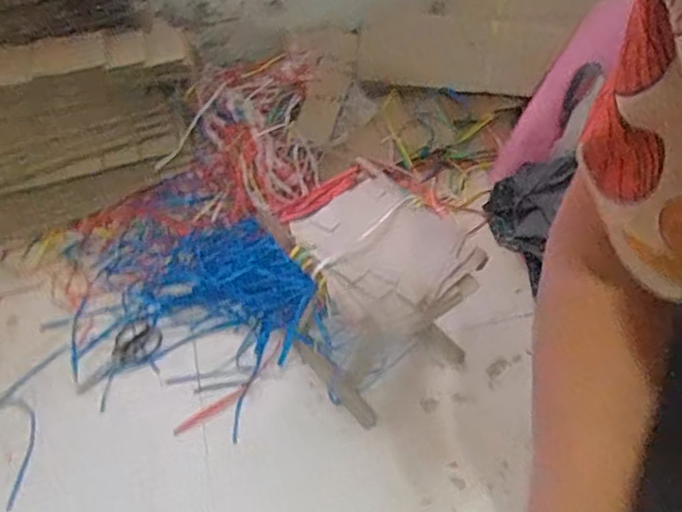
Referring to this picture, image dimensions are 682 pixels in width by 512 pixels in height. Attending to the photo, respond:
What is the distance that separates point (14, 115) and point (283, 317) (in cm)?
66.2

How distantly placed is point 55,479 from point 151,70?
2.632ft

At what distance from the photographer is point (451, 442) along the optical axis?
1100mm

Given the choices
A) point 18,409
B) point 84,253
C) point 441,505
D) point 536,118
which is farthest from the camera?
point 536,118

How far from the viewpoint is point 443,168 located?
1.510 meters

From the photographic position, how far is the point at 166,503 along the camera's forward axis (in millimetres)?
1026

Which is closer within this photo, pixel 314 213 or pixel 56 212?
pixel 314 213

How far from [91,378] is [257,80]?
2.637ft

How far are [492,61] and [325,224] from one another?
866mm

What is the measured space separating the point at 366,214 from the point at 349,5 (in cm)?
83.3

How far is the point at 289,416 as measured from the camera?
1.118 meters

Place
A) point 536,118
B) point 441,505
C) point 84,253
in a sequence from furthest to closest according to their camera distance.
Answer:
point 536,118
point 84,253
point 441,505

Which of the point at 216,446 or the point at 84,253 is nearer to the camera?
the point at 216,446

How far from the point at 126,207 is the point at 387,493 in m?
0.816

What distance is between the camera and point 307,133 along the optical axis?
1.502 metres

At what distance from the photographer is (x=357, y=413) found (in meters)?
1.127

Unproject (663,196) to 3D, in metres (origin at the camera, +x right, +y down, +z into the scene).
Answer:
(0.127, -0.023, 0.245)

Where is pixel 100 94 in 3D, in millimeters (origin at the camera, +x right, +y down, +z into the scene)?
(-491, -330, 1270)

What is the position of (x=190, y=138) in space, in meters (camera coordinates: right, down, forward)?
(-0.340, -0.264, 1.401)

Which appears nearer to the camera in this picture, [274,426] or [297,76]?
[274,426]

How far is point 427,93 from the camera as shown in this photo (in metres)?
1.586

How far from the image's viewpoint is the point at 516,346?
4.036 feet

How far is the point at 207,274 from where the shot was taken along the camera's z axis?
1283 millimetres
